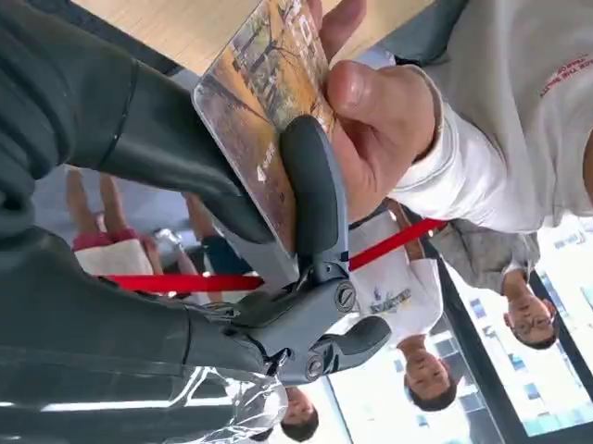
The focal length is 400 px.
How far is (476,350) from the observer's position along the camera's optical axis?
2922 mm

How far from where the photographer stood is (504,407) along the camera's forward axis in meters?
2.749

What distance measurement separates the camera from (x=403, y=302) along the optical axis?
161.0 cm

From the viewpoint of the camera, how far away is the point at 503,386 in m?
2.812

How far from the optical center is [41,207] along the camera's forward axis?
1.932 m

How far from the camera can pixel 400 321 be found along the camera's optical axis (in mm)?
1605

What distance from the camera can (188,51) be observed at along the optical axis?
46.5 cm

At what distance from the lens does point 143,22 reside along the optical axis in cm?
41.0

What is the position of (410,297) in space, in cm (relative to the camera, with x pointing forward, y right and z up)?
(160.9, 46.4, -30.8)

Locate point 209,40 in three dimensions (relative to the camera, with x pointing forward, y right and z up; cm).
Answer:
(46.2, -9.8, 20.8)

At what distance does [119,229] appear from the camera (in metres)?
1.451
